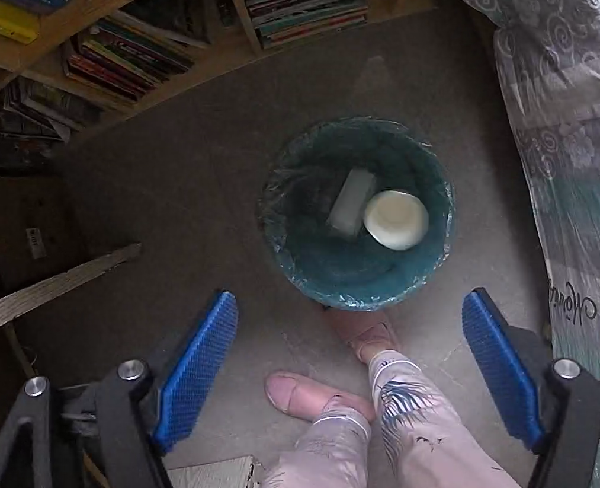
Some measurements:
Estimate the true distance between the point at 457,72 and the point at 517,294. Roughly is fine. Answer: 53 centimeters
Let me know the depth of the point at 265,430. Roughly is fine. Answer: 80 centimeters
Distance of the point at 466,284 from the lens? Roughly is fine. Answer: 74 centimeters
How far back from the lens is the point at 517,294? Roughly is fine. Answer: 74 centimeters
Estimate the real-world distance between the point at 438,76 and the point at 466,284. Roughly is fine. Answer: 46 centimeters
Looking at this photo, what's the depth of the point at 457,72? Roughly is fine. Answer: 67 centimeters
